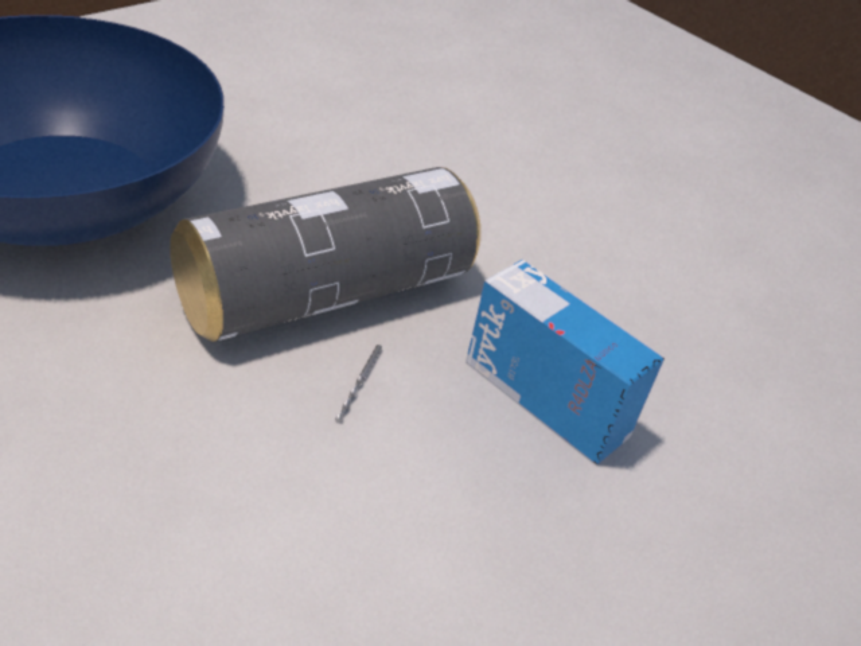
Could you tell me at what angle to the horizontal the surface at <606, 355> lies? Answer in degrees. ~2°
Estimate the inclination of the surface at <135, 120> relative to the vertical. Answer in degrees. ~48°
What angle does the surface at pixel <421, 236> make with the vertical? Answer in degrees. ~34°
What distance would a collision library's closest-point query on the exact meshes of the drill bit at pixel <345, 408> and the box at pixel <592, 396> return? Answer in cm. ~3.8 cm
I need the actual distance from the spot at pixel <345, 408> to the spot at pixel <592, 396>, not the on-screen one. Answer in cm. ~10.1 cm
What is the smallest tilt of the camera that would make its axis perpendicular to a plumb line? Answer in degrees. ~42°
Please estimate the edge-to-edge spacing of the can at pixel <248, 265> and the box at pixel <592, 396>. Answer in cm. ~3.2 cm
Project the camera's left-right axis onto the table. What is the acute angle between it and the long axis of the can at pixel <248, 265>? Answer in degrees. ~31°
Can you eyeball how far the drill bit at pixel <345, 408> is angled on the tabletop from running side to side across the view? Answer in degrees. ~72°
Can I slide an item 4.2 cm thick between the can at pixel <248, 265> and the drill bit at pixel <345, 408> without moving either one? no
